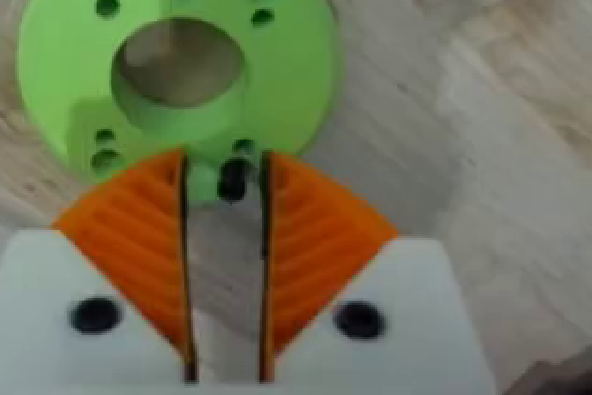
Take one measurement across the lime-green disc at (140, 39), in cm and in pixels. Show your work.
True size ≈ 8.4 cm
Endpoints: (25, 15), (334, 82)
Size in the image = √((334 - 25)² + (82 - 15)²) = 316 px
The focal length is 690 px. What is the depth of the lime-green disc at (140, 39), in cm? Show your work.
Depth = focal length × true size / size in the image = 690 × 8.4 / 316 = 18.3 cm
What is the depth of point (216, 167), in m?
0.207
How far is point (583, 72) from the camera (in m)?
0.212
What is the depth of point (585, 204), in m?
0.240
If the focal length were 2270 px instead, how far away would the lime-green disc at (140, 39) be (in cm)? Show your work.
Depth = focal length × true size / size in the image = 2270 × 8.4 / 316 = 60.3 cm
